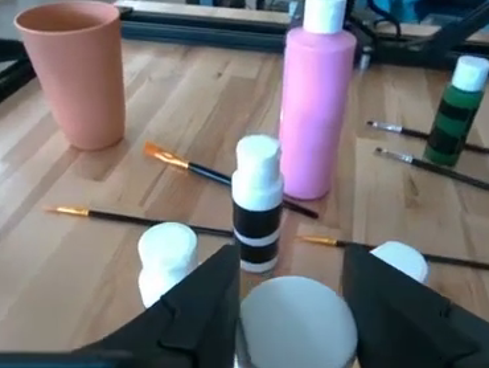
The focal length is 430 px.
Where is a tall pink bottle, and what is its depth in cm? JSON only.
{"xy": [320, 44], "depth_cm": 28.8}
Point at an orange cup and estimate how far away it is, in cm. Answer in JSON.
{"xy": [82, 36], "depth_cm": 34.1}
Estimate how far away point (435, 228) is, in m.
0.352
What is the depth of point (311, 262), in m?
0.321
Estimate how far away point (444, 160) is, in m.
0.415
